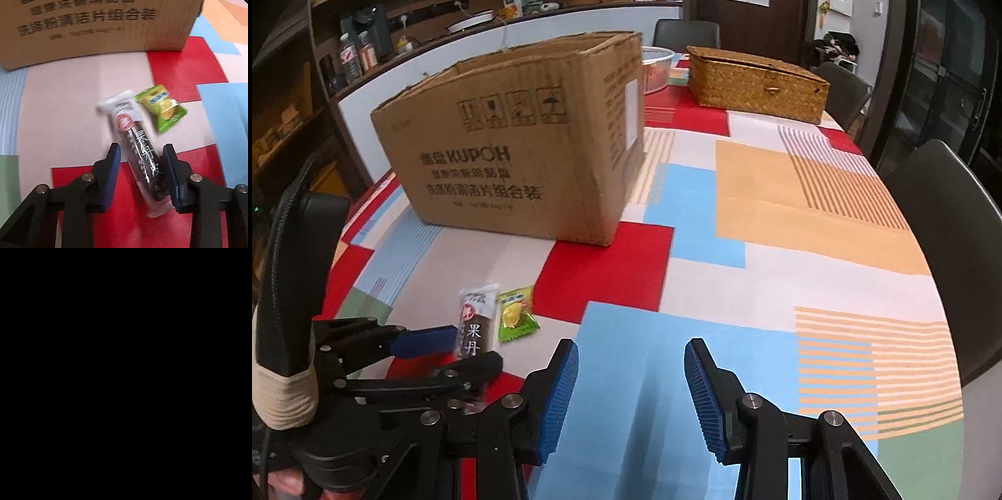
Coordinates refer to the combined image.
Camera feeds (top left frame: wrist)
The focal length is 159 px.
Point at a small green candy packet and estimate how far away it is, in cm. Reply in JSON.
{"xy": [161, 107], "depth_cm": 12.8}
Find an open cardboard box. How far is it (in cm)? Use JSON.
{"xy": [89, 0], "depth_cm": 10.0}
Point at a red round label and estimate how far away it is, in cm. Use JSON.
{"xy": [124, 122], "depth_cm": 12.1}
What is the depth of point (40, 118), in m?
0.126
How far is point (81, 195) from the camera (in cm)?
6.3
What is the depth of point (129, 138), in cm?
11.6
